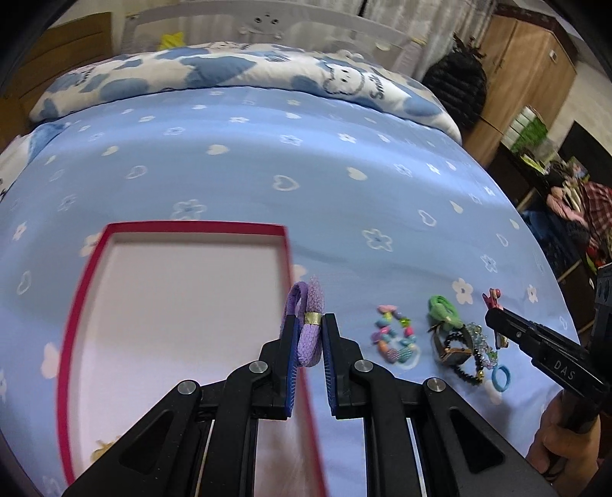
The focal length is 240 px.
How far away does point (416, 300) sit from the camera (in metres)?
0.256

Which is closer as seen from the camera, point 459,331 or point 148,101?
point 459,331

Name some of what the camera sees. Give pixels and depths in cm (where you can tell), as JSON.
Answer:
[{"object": "wardrobe", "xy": [531, 77]}, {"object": "red-rimmed white tray", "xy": [183, 227], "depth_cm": 22.1}, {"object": "purple hair tie", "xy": [308, 325]}, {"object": "blue ring", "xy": [500, 377]}, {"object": "folded blue-and-white quilt", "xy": [237, 72], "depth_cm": 56.8}, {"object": "green hair tie", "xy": [441, 307]}]

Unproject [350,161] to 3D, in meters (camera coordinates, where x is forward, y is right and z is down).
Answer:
(0.414, 0.077, -0.193)

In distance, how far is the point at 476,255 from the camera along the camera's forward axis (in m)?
0.346

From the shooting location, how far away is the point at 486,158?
55.07 inches

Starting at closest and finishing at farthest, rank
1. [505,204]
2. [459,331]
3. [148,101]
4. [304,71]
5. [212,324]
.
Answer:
[212,324], [459,331], [148,101], [505,204], [304,71]

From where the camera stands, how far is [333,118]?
0.552 meters

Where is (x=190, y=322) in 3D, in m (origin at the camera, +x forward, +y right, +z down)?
(0.183, -0.104, 0.053)

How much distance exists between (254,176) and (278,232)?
13.0 cm

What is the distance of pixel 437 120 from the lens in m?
0.805

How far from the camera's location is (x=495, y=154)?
131.6 centimetres

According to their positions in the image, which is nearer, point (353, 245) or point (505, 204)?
point (353, 245)

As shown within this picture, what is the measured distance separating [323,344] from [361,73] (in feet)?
3.231

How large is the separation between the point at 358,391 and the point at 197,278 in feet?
0.622

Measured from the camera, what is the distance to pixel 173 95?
1.644 feet

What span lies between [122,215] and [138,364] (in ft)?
0.646

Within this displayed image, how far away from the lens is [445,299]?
25.8 centimetres
